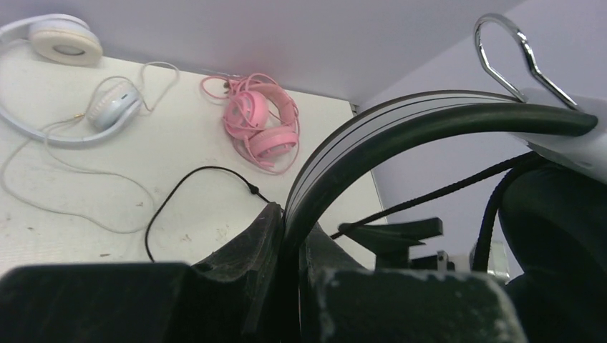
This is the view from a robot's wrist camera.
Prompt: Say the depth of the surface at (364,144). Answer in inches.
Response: I'd say 3.4 inches.

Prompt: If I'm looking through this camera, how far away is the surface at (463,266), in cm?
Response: It's about 34.0 centimeters away.

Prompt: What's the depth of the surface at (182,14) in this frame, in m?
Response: 0.524 meters or so.

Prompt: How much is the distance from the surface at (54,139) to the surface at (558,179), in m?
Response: About 0.575 meters.

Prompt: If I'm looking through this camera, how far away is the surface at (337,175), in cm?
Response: Roughly 8.9 centimeters.

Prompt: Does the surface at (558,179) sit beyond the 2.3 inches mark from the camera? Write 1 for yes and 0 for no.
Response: 1

